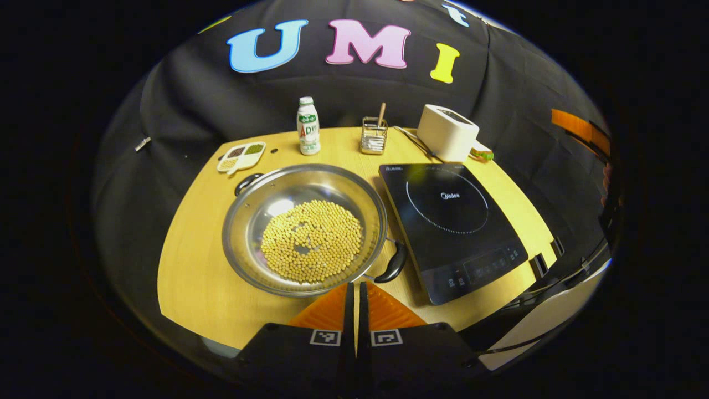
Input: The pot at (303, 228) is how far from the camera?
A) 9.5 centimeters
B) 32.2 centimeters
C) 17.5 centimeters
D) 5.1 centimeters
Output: B) 32.2 centimeters
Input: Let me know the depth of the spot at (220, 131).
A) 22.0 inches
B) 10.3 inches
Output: A) 22.0 inches
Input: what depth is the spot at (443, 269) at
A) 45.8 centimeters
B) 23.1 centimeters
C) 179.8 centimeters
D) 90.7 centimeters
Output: B) 23.1 centimeters
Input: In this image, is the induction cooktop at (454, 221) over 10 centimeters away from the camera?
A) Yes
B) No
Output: A) Yes
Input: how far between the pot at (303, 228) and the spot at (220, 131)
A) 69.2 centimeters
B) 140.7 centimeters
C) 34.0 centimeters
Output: A) 69.2 centimeters
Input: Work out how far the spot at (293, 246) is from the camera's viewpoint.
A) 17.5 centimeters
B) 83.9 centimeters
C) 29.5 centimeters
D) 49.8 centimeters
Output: C) 29.5 centimeters
